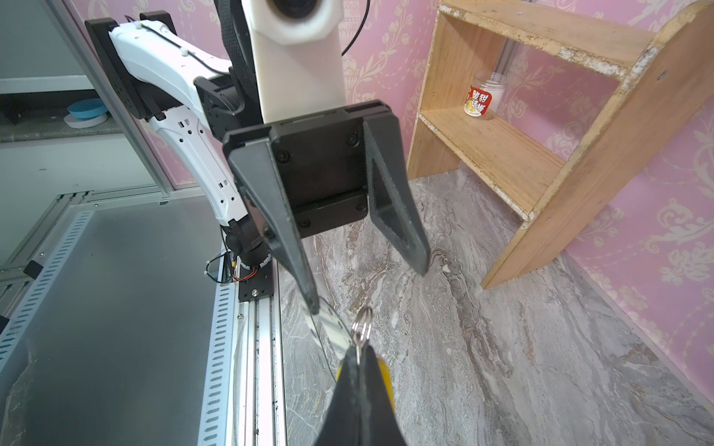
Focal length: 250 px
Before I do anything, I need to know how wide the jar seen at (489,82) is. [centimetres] about 7.8 centimetres
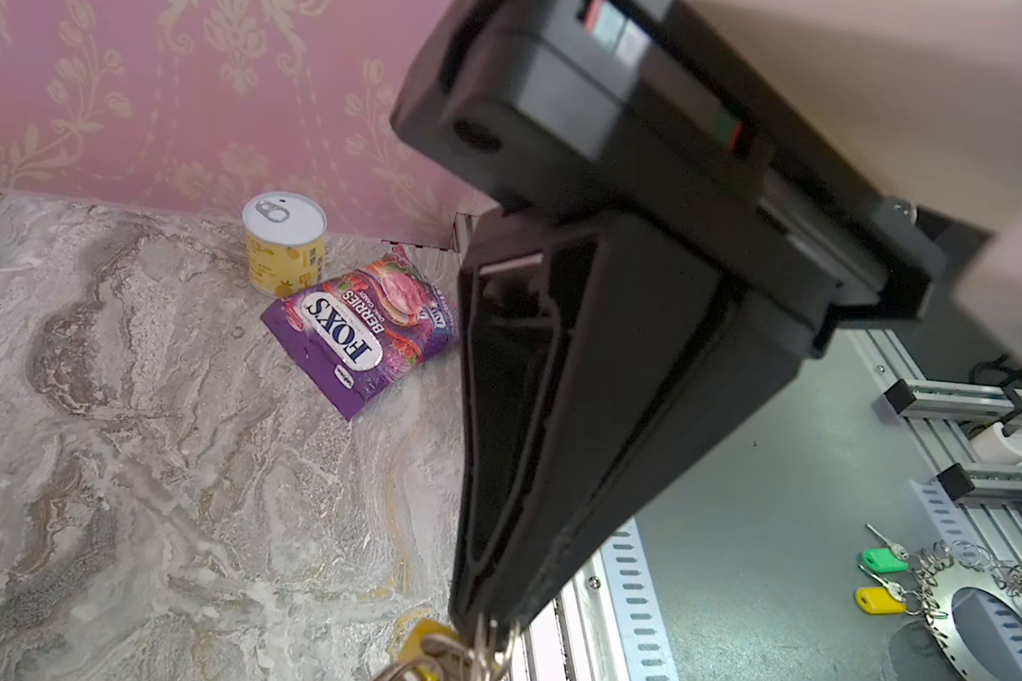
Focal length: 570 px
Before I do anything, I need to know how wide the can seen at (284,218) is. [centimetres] about 7.1 centimetres
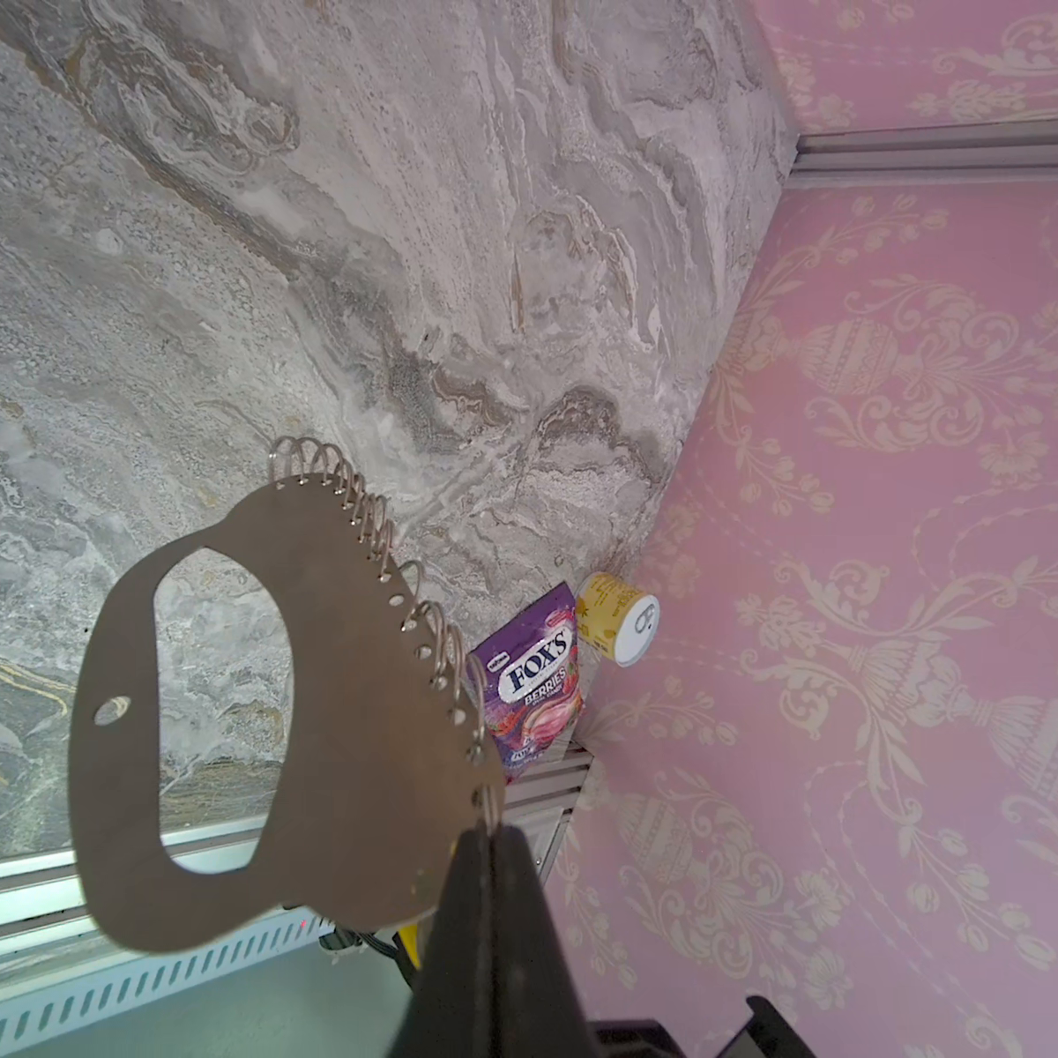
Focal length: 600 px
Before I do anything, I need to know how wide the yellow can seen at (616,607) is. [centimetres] about 8.5 centimetres
